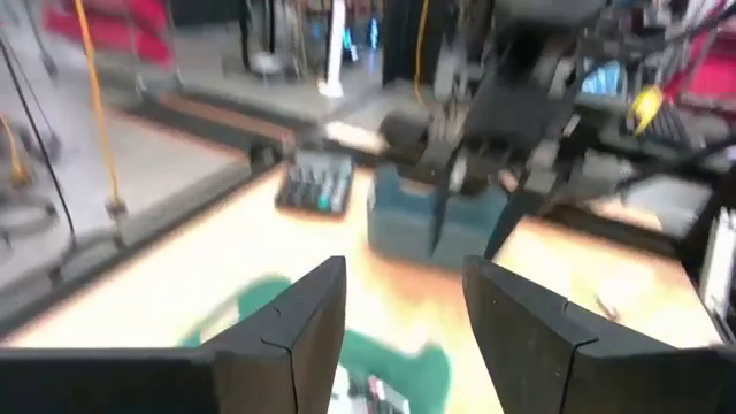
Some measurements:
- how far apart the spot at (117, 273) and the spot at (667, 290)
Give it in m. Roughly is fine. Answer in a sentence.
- Taking depth into account, the spot at (117, 273) and the spot at (667, 290) are 0.77m apart.
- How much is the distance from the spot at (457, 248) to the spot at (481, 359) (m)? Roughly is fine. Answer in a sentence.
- From the spot at (457, 248) to the spot at (481, 359) it is 0.14m.
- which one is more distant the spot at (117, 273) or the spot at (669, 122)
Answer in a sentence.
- Of the spot at (117, 273) and the spot at (669, 122), the camera is farther from the spot at (669, 122).
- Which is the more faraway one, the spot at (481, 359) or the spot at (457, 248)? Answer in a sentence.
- As for the spot at (481, 359) and the spot at (457, 248), the farther away is the spot at (457, 248).
